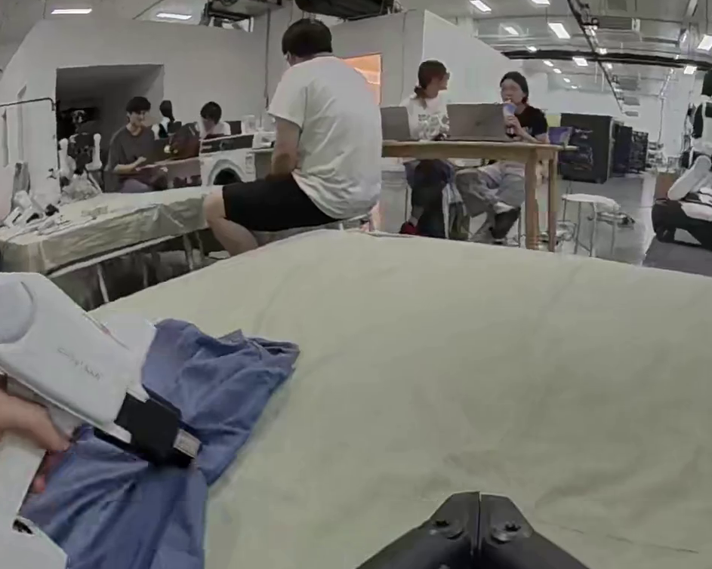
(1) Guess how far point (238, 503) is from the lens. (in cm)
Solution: The camera is 33.2 centimeters from point (238, 503).
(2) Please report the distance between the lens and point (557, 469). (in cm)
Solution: The depth is 31.9 centimeters.
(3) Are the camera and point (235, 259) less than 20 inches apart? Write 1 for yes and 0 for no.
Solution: 0
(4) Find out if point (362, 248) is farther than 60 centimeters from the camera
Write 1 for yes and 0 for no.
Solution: 1
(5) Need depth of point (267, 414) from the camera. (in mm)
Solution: Roughly 456 millimeters from the viewpoint.
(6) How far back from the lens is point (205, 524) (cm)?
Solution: Depth: 31.2 centimeters.
